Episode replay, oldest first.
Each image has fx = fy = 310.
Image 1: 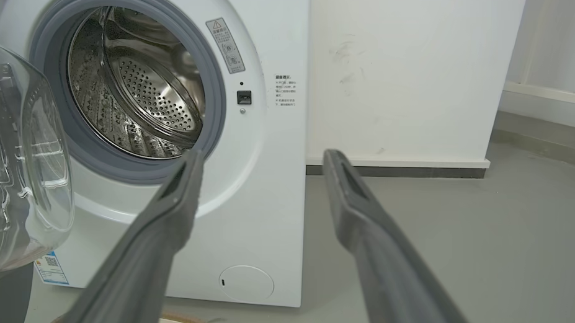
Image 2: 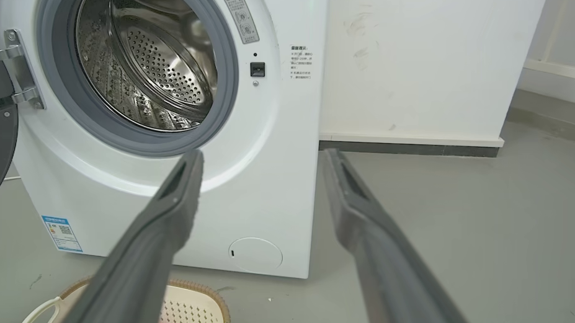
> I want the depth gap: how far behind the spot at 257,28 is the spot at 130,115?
33.4 centimetres.
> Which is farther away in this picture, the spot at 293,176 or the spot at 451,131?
The spot at 451,131.
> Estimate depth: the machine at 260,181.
54.9 centimetres.
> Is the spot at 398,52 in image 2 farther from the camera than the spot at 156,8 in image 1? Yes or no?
Yes.
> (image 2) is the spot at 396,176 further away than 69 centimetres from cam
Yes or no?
Yes.
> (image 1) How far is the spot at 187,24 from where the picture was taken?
42.0 centimetres.
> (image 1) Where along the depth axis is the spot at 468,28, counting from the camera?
95.5 centimetres.
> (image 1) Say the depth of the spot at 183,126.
90.1 centimetres.
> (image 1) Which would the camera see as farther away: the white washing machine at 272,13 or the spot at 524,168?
The spot at 524,168.
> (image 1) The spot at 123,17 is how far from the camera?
75.3 centimetres.
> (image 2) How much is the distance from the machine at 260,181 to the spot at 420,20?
75.6 centimetres.
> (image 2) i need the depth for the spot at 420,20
93.7 centimetres.
